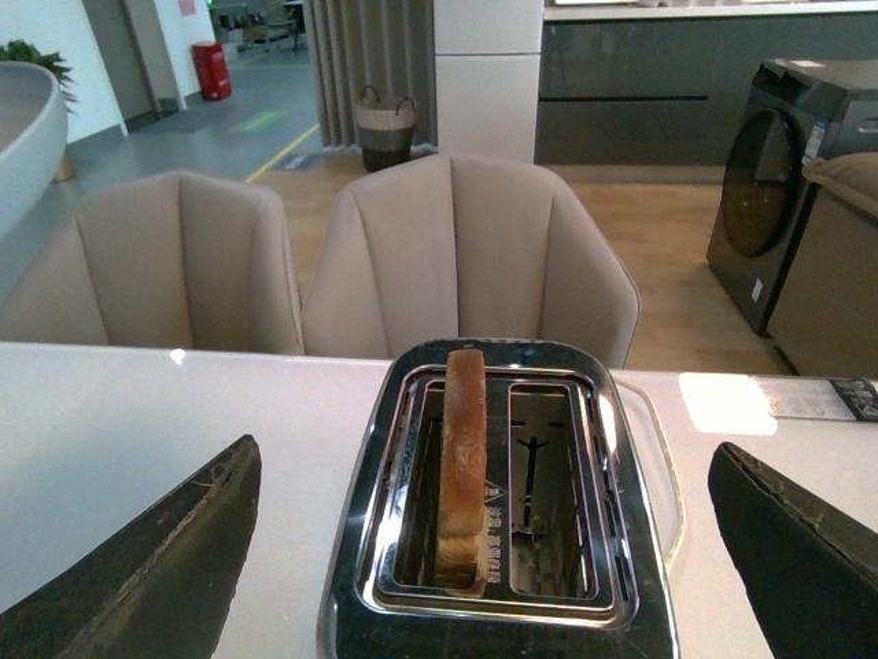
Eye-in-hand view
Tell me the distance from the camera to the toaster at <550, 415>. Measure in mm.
365

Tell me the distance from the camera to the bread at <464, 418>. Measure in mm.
257

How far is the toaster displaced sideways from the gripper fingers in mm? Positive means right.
66

